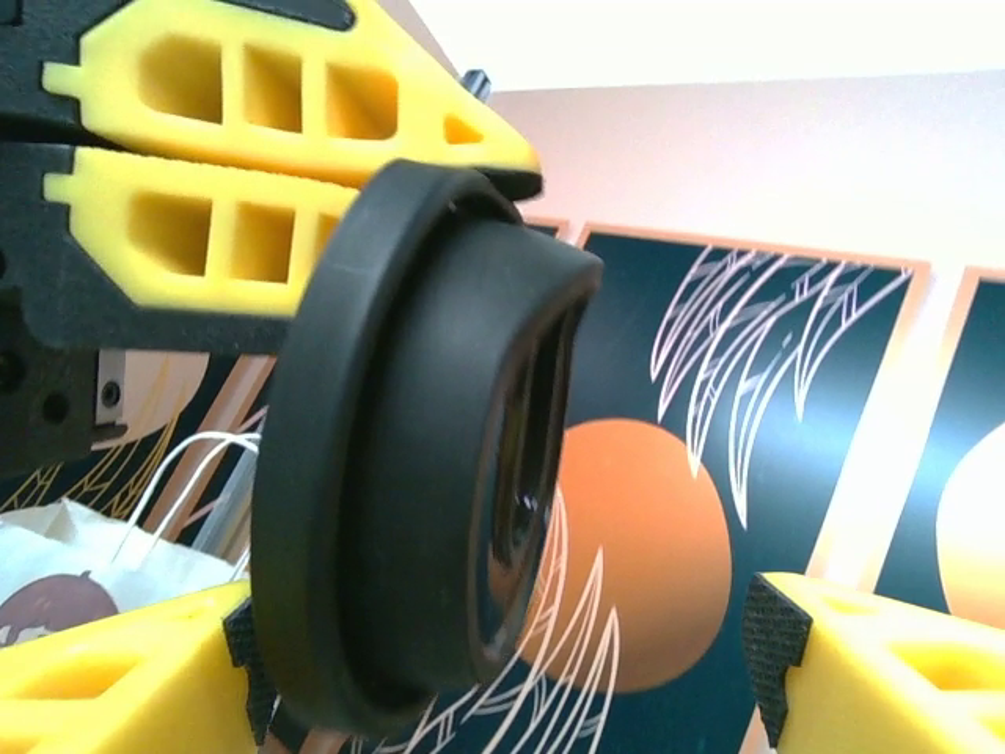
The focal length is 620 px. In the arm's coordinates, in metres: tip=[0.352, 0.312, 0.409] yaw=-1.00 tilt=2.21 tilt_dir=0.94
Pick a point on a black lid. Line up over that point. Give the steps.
Black lid: at (385, 456)
Where the gripper would land: (515, 612)
Gap right in the image ≈ -0.021 m
Gap up in the image ≈ -0.032 m (measured in the arm's xy plane; from this camera angle, the point appears above the landing spot)
Image right, in the arm's axes = (cos(yaw), sin(yaw)) = (cos(-1.00), sin(-1.00)) = (0.540, -0.841)
Image up, in the arm's axes = (-sin(yaw), cos(yaw)) = (0.841, 0.540)
Move = gap right × image right + gap up × image up = -0.021 × (0.540, -0.841) + (-0.032) × (0.841, 0.540) = (-0.038, 0.000) m
Goal = tip + move = (0.352, 0.312) + (-0.038, 0.000) = (0.314, 0.312) m
Length of the move = √((-0.038)² + 0.000²) = 0.038 m
Lined up to begin with (within 0.02 m)? 0.038 ≥ 0.02, so no
